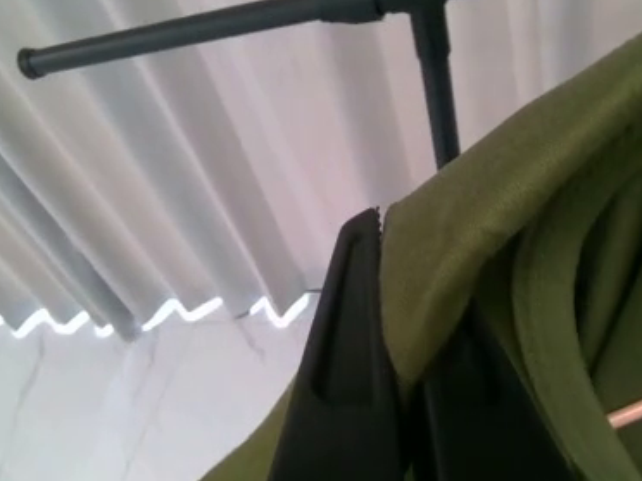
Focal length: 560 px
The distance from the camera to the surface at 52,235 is 5.4 feet.
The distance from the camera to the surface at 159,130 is 4.5 feet.
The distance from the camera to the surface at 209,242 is 5.3 feet.
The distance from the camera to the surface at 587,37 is 3.4 feet.
